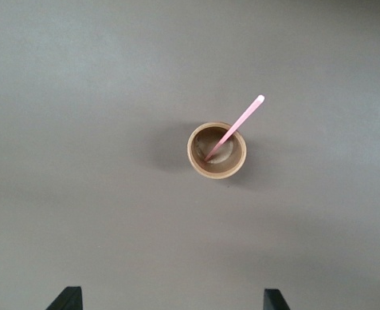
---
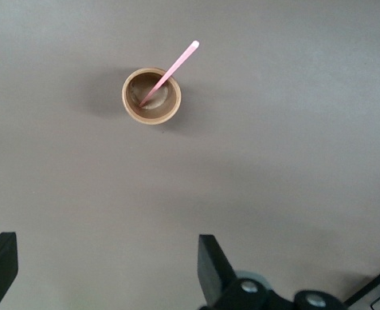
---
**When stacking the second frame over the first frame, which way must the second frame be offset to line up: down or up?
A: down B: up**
A

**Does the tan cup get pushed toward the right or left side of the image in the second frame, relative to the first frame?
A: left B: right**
A

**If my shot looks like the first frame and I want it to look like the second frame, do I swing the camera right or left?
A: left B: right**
B

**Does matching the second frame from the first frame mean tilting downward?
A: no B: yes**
B

